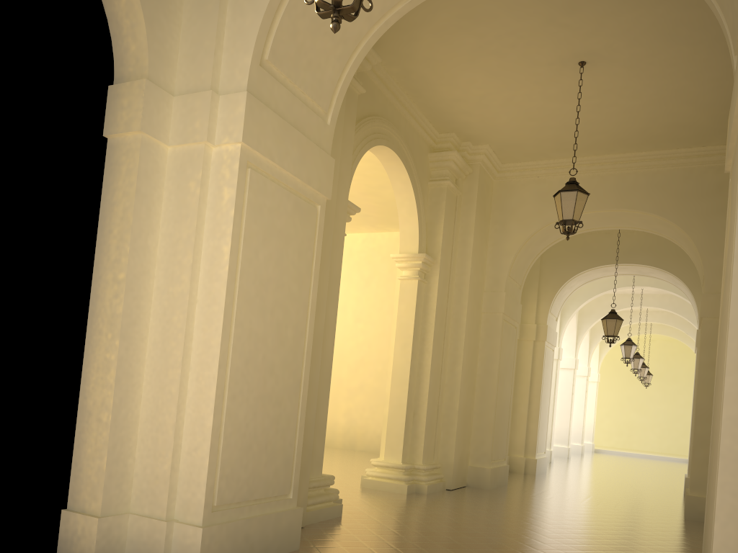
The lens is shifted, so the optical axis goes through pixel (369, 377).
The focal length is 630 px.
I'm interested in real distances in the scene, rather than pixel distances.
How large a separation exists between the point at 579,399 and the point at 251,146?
2580cm

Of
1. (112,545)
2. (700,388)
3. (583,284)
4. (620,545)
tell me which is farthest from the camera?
(583,284)

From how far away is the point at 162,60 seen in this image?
5313 millimetres

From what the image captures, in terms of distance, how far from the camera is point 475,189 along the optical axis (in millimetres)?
12210

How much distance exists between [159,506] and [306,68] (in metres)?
4.15

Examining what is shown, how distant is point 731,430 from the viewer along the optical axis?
3.50 meters

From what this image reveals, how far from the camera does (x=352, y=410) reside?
19232 millimetres

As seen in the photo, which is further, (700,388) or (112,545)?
(700,388)

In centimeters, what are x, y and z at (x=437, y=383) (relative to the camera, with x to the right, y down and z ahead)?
(128, 12, 1188)

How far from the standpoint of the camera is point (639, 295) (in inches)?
957

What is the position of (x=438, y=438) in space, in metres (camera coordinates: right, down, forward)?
(1.33, 1.18, 12.04)

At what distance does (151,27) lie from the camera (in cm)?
519

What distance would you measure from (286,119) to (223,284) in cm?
174

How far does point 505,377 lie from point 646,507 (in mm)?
3700

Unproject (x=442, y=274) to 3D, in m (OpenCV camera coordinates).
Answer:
(1.36, -1.90, 11.72)

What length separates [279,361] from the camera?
5.92 meters

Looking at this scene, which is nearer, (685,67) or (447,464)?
(685,67)

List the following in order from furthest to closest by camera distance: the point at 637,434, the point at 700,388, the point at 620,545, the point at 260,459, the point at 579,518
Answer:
the point at 637,434 → the point at 700,388 → the point at 579,518 → the point at 620,545 → the point at 260,459

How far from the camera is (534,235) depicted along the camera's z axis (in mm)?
12836

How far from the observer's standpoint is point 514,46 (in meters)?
8.68

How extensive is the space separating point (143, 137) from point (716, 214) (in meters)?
10.1

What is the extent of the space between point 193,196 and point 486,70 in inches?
238

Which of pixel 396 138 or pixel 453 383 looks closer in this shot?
pixel 396 138
